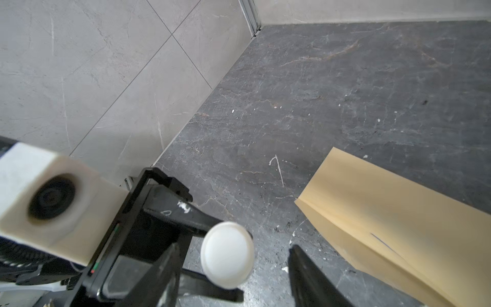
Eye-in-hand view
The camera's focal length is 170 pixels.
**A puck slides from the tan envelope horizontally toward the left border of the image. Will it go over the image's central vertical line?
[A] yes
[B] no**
A

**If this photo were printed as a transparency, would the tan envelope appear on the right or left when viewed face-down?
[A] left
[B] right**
A

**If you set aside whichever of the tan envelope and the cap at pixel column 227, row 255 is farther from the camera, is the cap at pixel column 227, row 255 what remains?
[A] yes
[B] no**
A

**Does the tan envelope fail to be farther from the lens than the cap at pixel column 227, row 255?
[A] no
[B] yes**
A

